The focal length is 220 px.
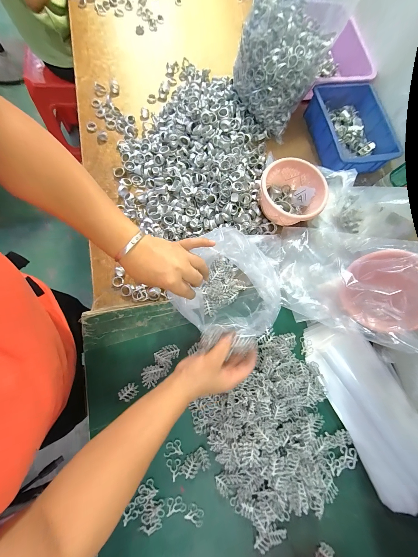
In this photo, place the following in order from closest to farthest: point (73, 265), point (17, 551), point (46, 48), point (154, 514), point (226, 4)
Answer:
point (17, 551) → point (154, 514) → point (226, 4) → point (46, 48) → point (73, 265)

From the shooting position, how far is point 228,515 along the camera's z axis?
0.38 m

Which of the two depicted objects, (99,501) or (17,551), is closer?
(17,551)

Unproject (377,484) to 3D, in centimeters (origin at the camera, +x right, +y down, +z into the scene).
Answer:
(32.8, 40.0, 42.3)

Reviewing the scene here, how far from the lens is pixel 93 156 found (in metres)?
0.54

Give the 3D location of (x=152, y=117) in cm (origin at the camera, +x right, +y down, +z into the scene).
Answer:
(-14.9, -42.6, 57.5)

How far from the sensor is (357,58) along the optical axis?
620 millimetres

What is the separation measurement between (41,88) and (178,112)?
788 millimetres

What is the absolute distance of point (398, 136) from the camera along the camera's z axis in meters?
0.56

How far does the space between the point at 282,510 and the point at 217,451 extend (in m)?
0.15

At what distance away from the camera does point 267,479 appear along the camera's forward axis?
1.230 feet

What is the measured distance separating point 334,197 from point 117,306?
54.4 cm

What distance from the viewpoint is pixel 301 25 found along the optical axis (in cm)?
48.3

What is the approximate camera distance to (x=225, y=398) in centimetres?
39.7

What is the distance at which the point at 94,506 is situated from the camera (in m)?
0.22

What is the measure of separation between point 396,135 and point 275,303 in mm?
592

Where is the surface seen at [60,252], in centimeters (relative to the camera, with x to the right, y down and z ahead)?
(-84.6, -14.7, 124.3)

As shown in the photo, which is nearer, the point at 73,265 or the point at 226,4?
the point at 226,4

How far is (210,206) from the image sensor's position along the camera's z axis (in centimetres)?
50.9

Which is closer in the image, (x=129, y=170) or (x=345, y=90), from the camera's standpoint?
(x=129, y=170)

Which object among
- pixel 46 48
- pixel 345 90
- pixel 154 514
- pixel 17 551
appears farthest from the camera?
pixel 46 48

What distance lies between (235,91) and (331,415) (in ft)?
2.67

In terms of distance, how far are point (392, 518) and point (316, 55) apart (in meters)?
0.99
